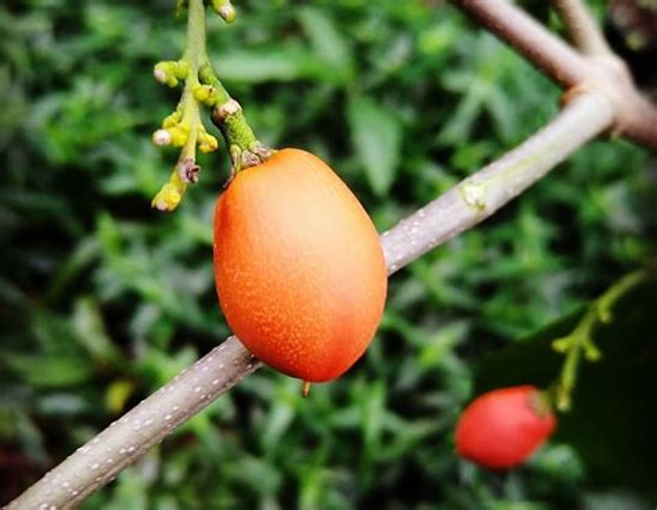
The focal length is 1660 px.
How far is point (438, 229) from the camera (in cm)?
18.7
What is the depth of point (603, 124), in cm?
20.6
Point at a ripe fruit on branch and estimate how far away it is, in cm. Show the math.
Position in the image: (297, 268)
Edges: (272, 157), (327, 379)
Size in pixels = sqrt((327 - 272)^2 + (379 - 157)^2) = 229 px
Physical size ≈ 2.3 cm
Distance from the camera = focal length * physical size / size in pixels = 1660 * 2.3 / 229 = 16.7 cm
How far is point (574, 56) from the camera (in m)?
0.211
